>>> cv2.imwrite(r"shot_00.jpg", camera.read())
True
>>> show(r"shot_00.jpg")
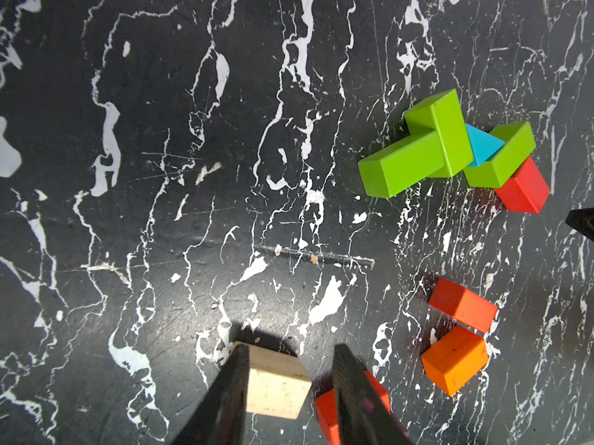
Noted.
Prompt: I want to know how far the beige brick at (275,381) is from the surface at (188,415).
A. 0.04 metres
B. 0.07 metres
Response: B

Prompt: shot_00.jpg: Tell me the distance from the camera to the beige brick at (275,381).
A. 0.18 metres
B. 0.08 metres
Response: A

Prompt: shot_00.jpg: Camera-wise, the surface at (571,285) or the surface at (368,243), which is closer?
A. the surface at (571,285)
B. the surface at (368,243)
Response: B

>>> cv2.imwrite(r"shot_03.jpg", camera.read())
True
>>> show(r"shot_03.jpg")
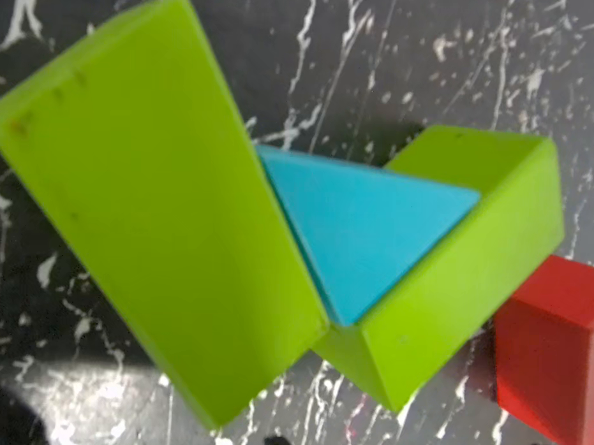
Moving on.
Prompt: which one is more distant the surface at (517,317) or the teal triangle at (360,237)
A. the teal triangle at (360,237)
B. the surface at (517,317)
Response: B

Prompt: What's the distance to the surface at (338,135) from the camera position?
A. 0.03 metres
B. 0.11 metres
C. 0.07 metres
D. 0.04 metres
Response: B

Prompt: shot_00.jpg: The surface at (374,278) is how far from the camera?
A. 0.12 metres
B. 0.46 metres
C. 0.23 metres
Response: C

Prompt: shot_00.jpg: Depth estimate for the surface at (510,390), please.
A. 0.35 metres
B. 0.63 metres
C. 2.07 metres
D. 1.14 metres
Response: A

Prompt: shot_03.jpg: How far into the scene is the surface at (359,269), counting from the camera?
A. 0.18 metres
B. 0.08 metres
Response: B

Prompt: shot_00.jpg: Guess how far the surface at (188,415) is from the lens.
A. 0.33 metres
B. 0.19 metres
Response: B

